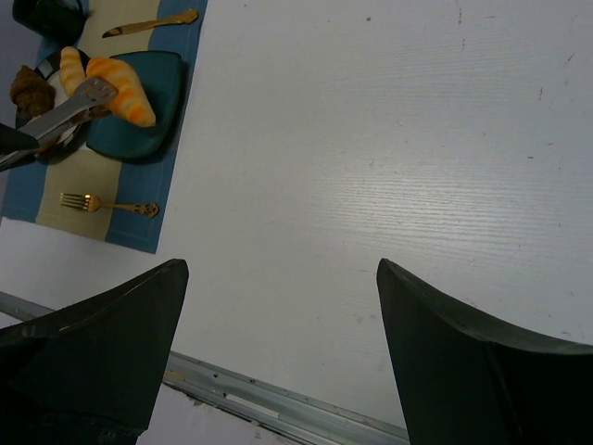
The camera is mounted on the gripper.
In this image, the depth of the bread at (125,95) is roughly fifty-two centimetres.
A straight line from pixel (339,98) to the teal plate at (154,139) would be twenty-nine centimetres long.
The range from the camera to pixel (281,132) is fifty centimetres.
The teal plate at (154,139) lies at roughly fifty-six centimetres from the camera.
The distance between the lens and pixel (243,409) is forty-six centimetres.
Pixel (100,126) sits sixty-two centimetres from the camera.
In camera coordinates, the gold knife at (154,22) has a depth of sixty-three centimetres.
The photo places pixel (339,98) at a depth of forty-seven centimetres.
